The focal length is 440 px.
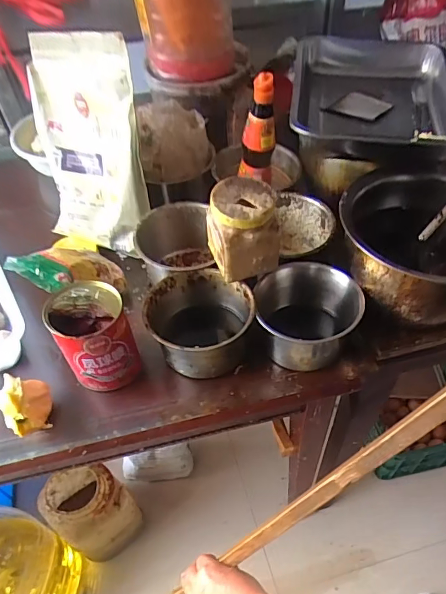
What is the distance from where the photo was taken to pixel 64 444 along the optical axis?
0.590 m

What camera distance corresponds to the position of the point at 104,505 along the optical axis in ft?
3.248

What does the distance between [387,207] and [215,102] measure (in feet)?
1.202

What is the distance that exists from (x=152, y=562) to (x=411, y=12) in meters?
1.417

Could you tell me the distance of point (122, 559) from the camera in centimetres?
113.1

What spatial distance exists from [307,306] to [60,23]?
1.211 m

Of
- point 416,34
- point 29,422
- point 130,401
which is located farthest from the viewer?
point 416,34

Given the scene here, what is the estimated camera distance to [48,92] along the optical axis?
2.573 feet

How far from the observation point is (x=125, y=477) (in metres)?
1.260

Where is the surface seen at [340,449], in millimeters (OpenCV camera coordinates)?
(268, 358, 930)

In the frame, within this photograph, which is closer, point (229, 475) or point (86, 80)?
point (86, 80)

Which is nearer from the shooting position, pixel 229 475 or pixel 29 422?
pixel 29 422

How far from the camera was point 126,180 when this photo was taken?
77.2cm

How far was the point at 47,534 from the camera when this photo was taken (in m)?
1.072

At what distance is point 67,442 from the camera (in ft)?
1.941

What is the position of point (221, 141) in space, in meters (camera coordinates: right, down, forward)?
(0.002, -0.259, 0.930)

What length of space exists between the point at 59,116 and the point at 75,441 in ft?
1.611

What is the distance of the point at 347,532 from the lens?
1.117 metres

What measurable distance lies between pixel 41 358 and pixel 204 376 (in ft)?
0.851

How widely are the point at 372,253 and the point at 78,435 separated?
46.6cm

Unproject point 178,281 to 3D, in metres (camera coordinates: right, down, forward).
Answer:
(-0.065, -0.006, 0.693)

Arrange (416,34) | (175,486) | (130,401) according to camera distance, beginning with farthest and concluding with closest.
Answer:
1. (175,486)
2. (416,34)
3. (130,401)
